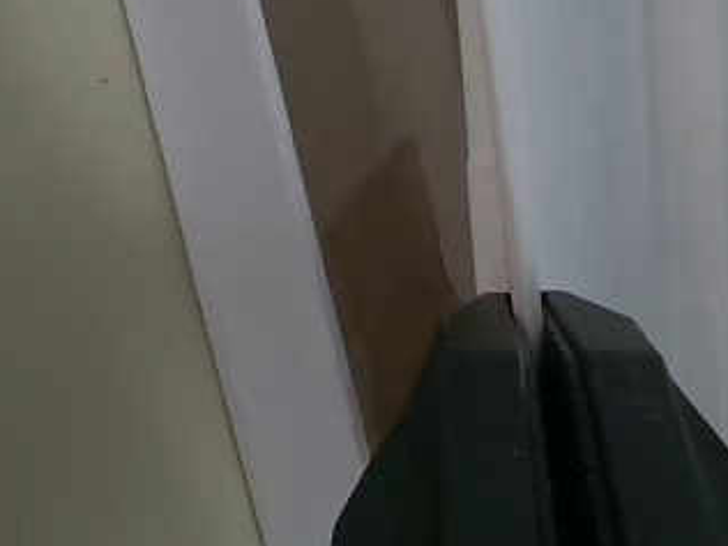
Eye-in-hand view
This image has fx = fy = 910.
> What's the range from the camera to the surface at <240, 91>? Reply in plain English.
The surface at <240, 91> appears at a camera distance of 129 mm.
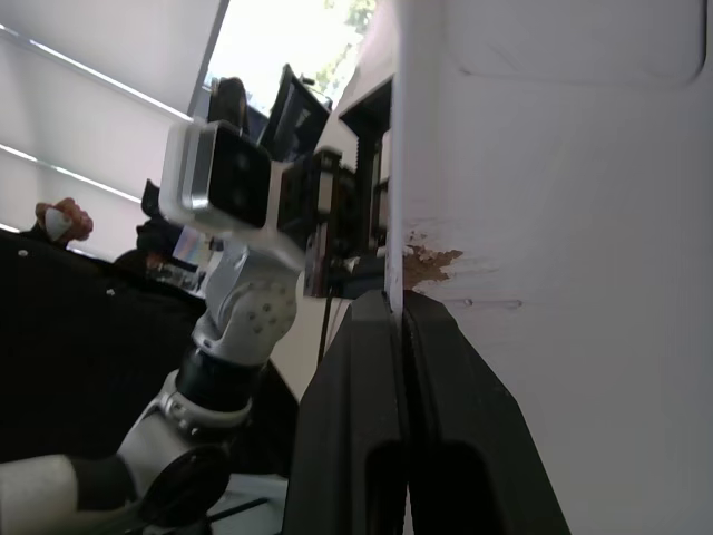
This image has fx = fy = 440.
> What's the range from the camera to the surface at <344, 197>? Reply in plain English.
The surface at <344, 197> appears at a camera distance of 222 mm.
